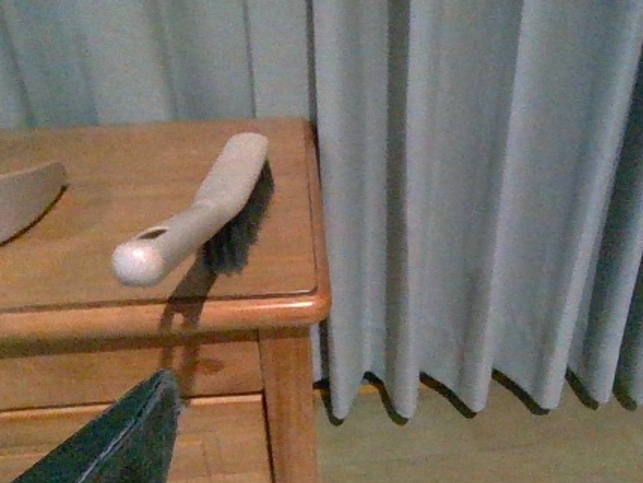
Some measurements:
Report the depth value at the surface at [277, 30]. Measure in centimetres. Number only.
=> 70.7
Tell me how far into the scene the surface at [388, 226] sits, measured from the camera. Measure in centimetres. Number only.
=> 80.6
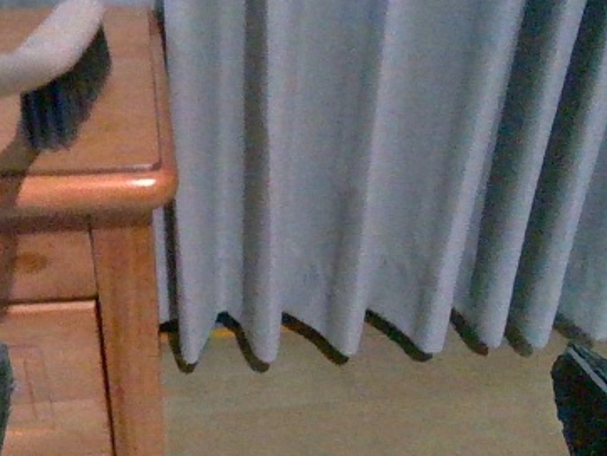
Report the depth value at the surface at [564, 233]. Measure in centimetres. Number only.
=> 91.4
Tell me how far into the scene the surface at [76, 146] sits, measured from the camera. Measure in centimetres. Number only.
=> 39.1
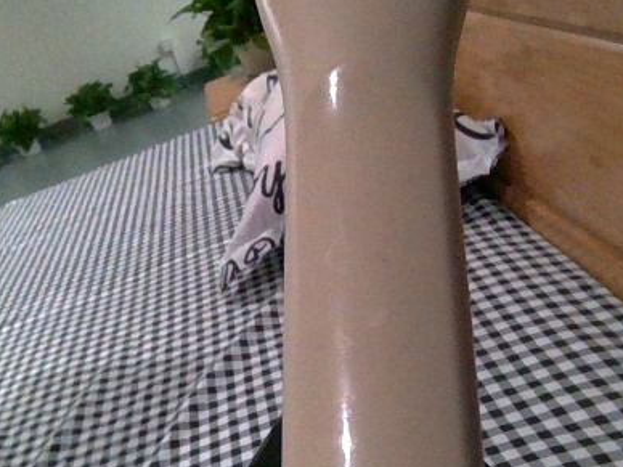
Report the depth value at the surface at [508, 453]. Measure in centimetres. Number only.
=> 49.5
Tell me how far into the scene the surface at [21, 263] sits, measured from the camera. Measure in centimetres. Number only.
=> 125.2
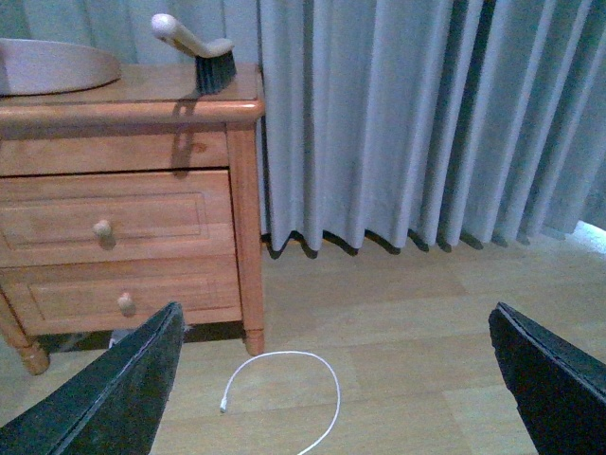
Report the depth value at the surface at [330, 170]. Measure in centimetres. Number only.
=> 93.3
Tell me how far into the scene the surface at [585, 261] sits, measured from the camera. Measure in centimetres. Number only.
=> 102.3
